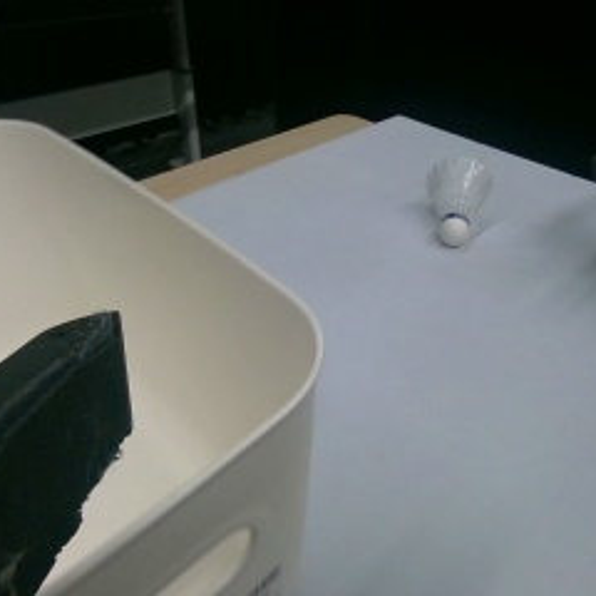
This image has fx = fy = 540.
Give me the depth of the shuttlecock at (460,177). Answer in centimetres. Roughly is fine. Estimated at 49cm.
How much jaw opening does the shuttlecock at (460,177) require, in centimetres? Roughly is fine. About 5cm, judging by the image.
